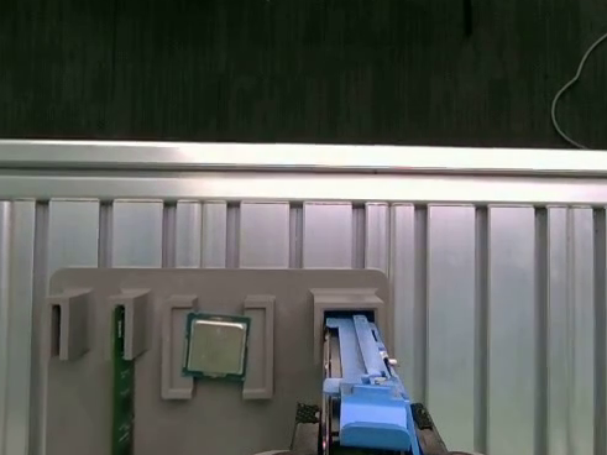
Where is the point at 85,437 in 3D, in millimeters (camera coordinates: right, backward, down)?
(-130, -304, 126)

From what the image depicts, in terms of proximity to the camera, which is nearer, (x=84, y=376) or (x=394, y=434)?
(x=394, y=434)

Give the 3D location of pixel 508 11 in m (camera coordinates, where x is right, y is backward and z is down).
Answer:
(0.499, -1.140, -0.525)

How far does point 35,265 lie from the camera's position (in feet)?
1.02

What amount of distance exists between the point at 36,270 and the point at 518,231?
0.31 meters

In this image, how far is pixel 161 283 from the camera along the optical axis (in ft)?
0.99

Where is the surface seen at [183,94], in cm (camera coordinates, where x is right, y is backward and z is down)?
(-27.8, -115.0, -31.0)

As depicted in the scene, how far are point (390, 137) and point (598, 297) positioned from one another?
0.87 metres

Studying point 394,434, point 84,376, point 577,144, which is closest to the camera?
point 394,434

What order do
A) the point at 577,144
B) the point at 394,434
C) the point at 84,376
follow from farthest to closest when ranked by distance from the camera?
the point at 577,144, the point at 84,376, the point at 394,434

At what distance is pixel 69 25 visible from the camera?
1157 mm

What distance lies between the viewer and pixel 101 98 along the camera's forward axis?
1154 millimetres

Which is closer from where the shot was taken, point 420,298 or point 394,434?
point 394,434

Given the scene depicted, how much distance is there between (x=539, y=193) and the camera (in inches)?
12.17

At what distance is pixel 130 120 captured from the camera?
1152 millimetres

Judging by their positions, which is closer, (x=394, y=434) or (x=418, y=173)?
(x=394, y=434)

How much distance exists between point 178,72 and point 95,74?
0.19 metres

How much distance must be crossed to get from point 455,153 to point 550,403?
0.567 feet

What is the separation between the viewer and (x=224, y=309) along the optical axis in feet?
0.98

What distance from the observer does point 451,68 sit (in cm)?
113.9

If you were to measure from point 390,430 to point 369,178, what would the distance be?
206mm

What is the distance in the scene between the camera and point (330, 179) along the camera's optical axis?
31.1 centimetres

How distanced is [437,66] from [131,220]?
100.6 centimetres
